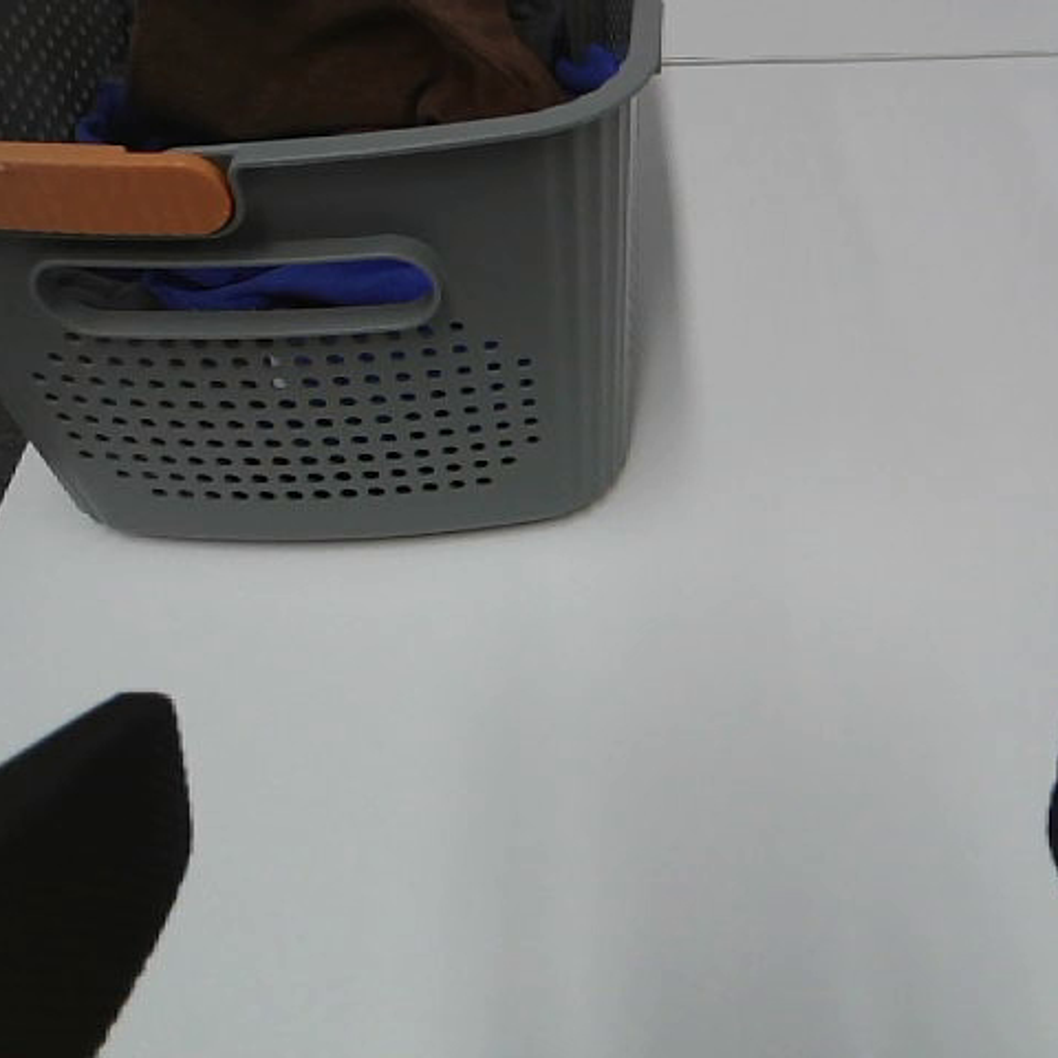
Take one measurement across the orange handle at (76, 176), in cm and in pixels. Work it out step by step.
True size ≈ 2.5 cm
Edge pixels: (74, 234), (78, 143)
Apparent size = √((78 - 74)² + (234 - 143)²) = 91 px
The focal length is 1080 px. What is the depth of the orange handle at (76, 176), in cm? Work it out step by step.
Distance from the camera = focal length × true size / apparent size = 1080 × 2.5 / 91 = 29.7 cm
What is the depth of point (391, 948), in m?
0.350
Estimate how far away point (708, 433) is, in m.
0.488
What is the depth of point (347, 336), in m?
0.360
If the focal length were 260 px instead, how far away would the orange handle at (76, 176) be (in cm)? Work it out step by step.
Distance from the camera = focal length × true size / apparent size = 260 × 2.5 / 91 = 7.1 cm
